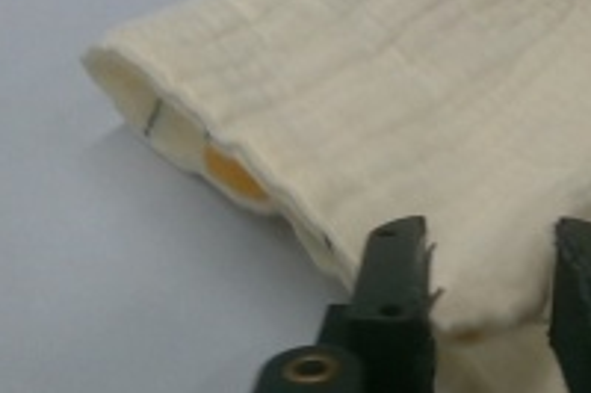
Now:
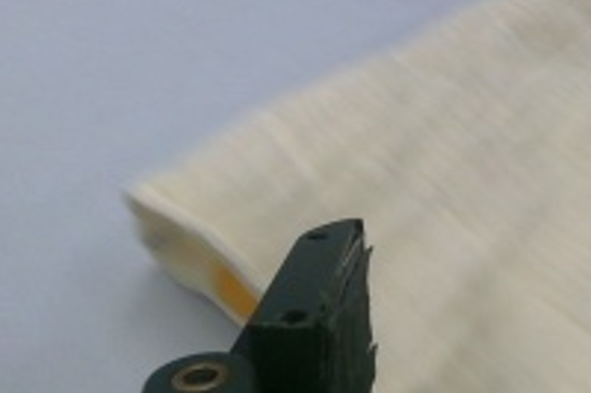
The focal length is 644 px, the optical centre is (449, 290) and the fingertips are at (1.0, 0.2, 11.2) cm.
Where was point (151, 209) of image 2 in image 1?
[135, 77]
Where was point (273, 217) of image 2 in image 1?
[265, 95]
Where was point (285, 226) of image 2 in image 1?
[279, 103]
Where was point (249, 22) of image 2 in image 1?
out of view
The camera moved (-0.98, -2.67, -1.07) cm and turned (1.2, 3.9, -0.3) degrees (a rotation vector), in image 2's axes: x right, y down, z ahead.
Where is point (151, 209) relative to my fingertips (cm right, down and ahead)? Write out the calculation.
Match in image 1: (135, 77)
Lens distortion: small
Corrected for the turn = (135, 77) rotated by (-1.2, -3.9, 0.3) degrees = (82, 83)
Shift in y = 83 - 209 = -126 px
Pixels from centre = 83 - 290 = -207 px
Depth = (focal length * move down - pixels from centre * move ahead) / shift = (644 * (-2.67) - (-207) * (-1.07)) / (-126) = (-1719.48 - 221.49) / (-126) = -1940.97 / (-126) = 15.4 cm
Right of the camera = (x - centre x) * depth / focal length = (151 - 449) * 15.4 / 644 = -7.1 cm
Down from the camera = (y - centre y) * depth / focal length = (209 - 290) * 15.4 / 644 = -1.9 cm
Offset = (right, down, depth) - fingertips = (-7.1, -1.9, 15.4) - (1.0, 0.2, 11.2) = (-8.1, -2.1, 4.2) cm
If I closed now, would that point be between the fingertips? no
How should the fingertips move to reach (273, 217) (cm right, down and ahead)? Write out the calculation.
Match in image 1: (265, 95)
Lens distortion: small
Corrected for the turn = (265, 95) rotated by (-1.2, -3.9, 0.3) degrees = (219, 104)
Shift in y = 104 - 217 = -113 px
Pixels from centre = 104 - 290 = -186 px
Depth = (focal length * move down - pixels from centre * move ahead) / shift = (644 * (-2.67) - (-186) * (-1.07)) / (-113) = (-1719.48 - 199.02) / (-113) = -1918.5 / (-113) = 17.0 cm
Right of the camera = (x - centre x) * depth / focal length = (273 - 449) * 17.0 / 644 = -4.6 cm
Down from the camera = (y - centre y) * depth / focal length = (217 - 290) * 17.0 / 644 = -1.9 cm
Offset = (right, down, depth) - fingertips = (-4.6, -1.9, 17.0) - (1.0, 0.2, 11.2) = (-5.6, -2.1, 5.8) cm
If I closed now, would that point be between the fingertips? no
